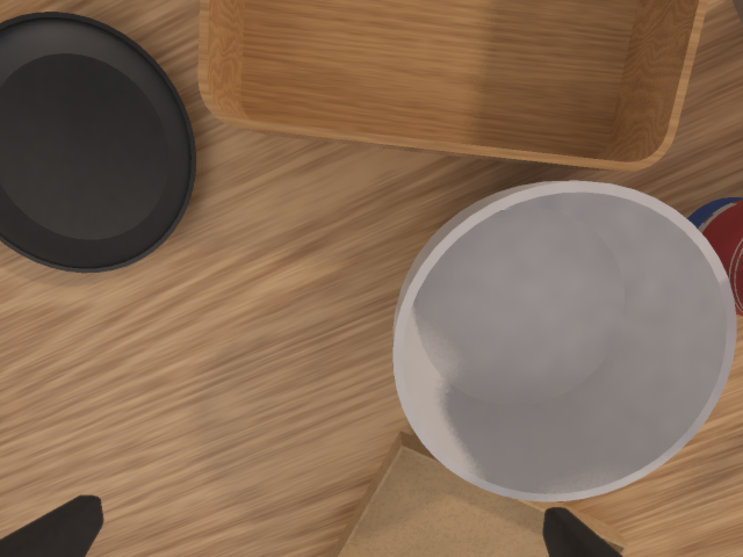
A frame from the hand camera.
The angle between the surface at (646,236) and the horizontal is 80 deg.
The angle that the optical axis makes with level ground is 76 deg.
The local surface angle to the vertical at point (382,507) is 90 deg.
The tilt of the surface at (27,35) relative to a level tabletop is 24 deg.
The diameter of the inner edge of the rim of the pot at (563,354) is 0.15 m.
